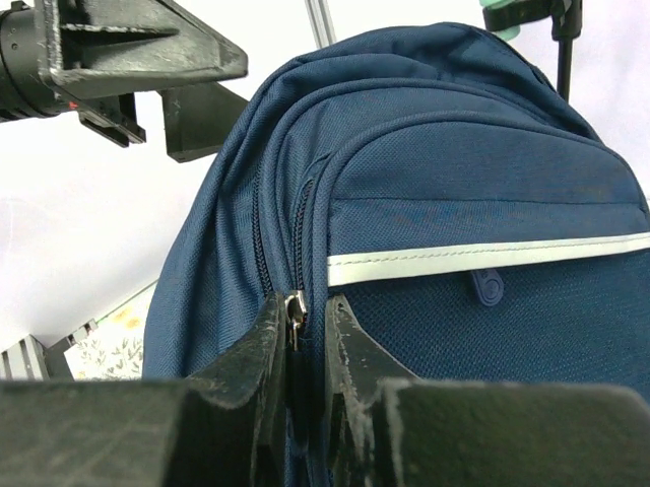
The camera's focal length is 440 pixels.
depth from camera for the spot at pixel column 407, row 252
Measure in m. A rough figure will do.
~0.15 metres
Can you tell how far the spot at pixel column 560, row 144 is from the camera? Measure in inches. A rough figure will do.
~8 inches
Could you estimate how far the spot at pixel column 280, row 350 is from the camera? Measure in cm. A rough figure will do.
~9 centimetres
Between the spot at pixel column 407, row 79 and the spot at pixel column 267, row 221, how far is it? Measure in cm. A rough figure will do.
~10 centimetres
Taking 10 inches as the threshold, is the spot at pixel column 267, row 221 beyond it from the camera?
no
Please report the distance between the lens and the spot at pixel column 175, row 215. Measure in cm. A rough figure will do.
~80 centimetres
